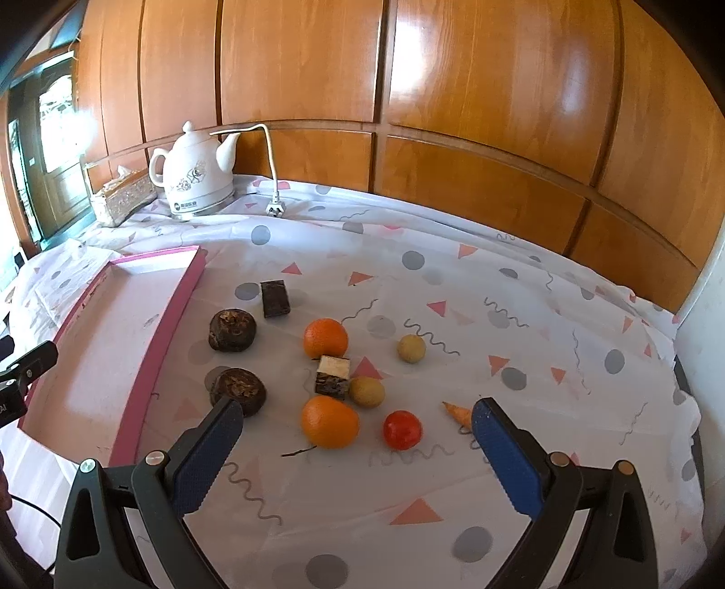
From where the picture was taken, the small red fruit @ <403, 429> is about 18.5 centimeters away.
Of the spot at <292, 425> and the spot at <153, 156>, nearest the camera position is the spot at <292, 425>.
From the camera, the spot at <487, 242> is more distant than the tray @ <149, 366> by 20.4 centimeters.
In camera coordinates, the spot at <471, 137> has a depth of 34.5 centimeters.
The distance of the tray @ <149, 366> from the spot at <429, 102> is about 50.2 centimeters.
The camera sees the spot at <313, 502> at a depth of 15.6 centimeters.
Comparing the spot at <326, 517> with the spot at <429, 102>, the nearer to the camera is the spot at <326, 517>.
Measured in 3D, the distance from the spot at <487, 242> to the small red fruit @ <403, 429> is 33.9 centimeters.
